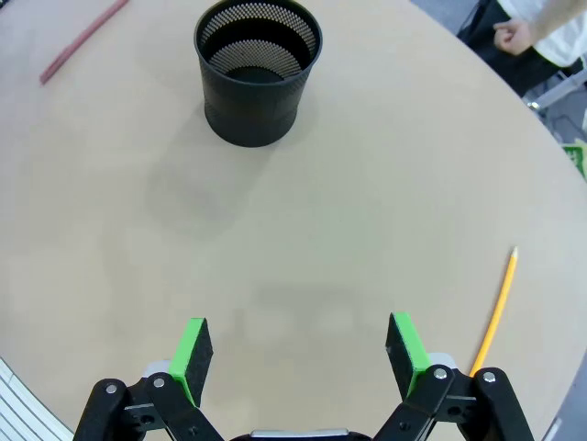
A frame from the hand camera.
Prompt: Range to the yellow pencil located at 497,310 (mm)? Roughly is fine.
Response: 288 mm

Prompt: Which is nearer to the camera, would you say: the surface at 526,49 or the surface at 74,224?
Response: The surface at 74,224

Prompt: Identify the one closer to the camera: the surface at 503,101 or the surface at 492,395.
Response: The surface at 492,395

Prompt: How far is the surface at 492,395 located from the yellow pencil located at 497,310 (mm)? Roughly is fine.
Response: 258 mm

